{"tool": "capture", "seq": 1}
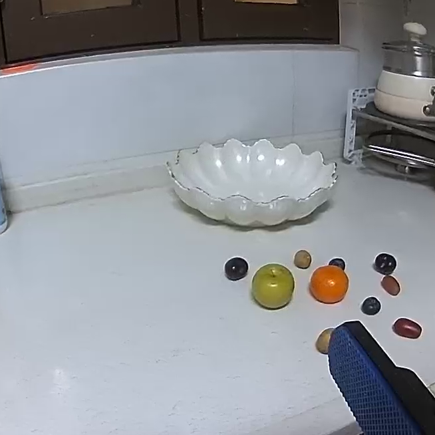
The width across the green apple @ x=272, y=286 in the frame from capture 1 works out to 4.8 centimeters.
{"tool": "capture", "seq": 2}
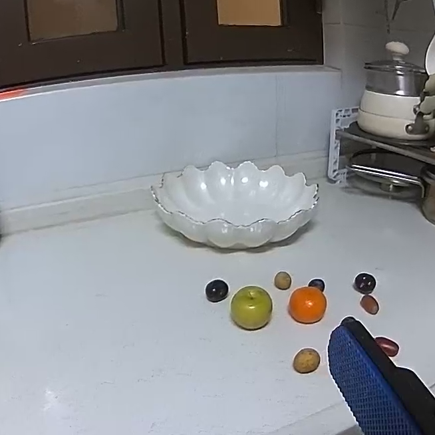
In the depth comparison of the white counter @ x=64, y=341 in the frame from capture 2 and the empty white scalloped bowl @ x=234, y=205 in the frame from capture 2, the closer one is the white counter.
